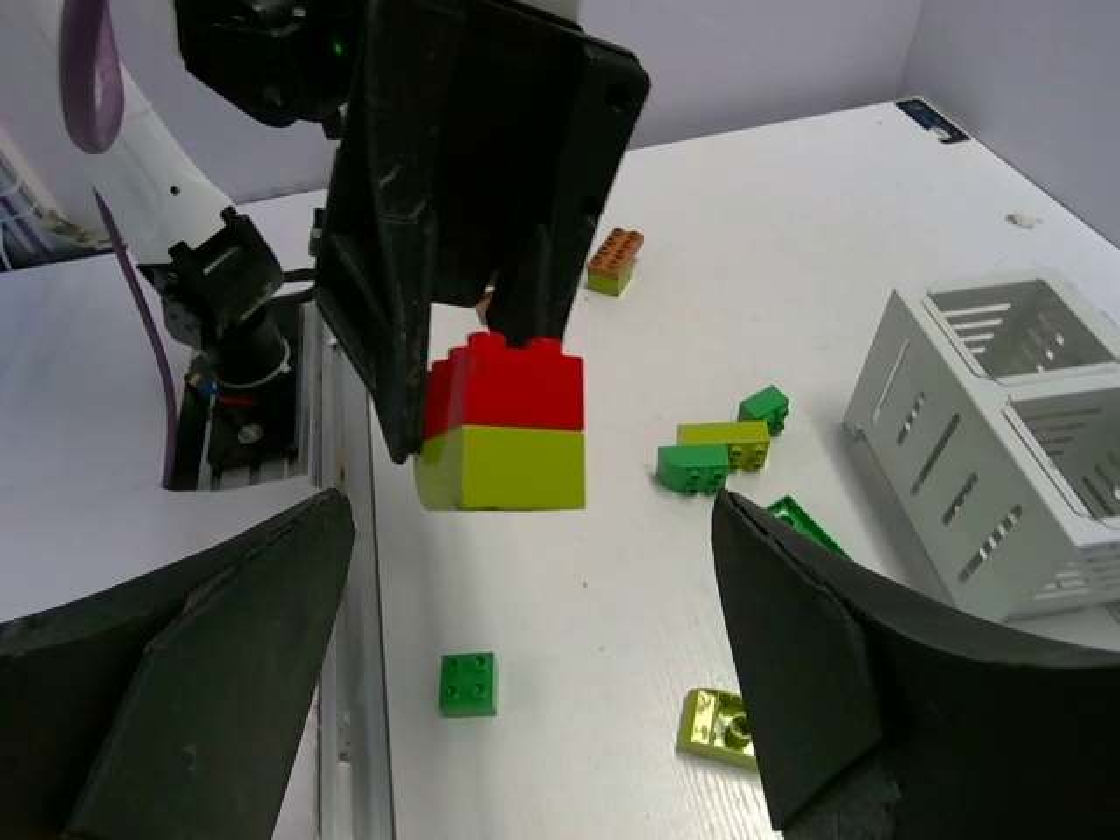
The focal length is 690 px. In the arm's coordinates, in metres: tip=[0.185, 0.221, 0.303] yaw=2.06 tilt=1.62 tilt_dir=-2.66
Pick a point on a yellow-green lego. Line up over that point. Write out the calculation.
Yellow-green lego: pixel (476, 468)
Going straight down, the gripper lands at: (579, 823)
Gap right in the image ≈ -0.013 m
Gap up in the image ≈ 0.010 m
Image right, in the arm's axes = (cos(yaw), sin(yaw)) = (cos(2.06), sin(2.06)) = (-0.470, 0.883)
Image up, in the arm's axes = (-sin(yaw), cos(yaw)) = (-0.883, -0.470)
Move = gap right × image right + gap up × image up = -0.013 × (-0.470, 0.883) + 0.010 × (-0.883, -0.470) = (-0.003, -0.016) m
Target = tip + move = (0.185, 0.221) + (-0.003, -0.016) = (0.182, 0.205) m
Distance to move = √((-0.003)² + (-0.016)²) = 0.016 m
Lined up before the move (within 0.02 m)? 0.016 < 0.02, so yes
